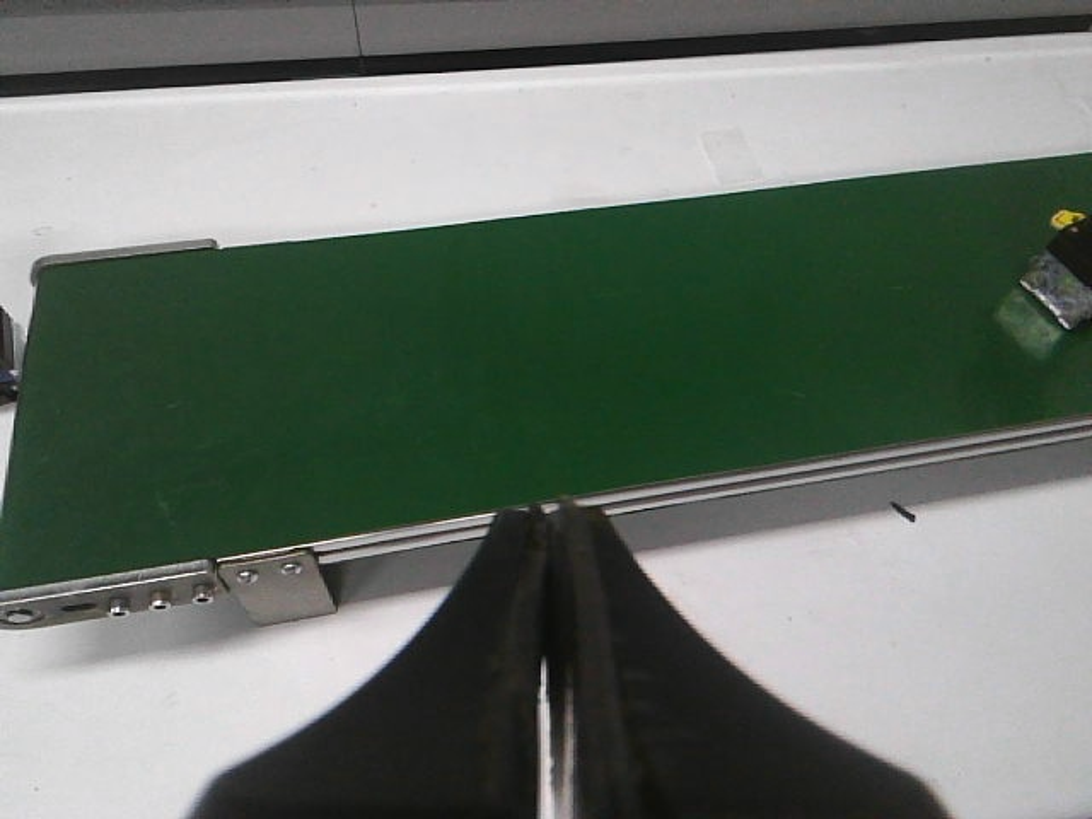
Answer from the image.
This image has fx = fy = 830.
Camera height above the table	36 centimetres
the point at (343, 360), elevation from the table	7 centimetres
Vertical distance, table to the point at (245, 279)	7 centimetres
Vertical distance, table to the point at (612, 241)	7 centimetres
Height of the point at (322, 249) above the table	7 centimetres
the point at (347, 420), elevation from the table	7 centimetres
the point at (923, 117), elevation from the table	0 centimetres
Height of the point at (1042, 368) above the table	7 centimetres
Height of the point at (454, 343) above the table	7 centimetres
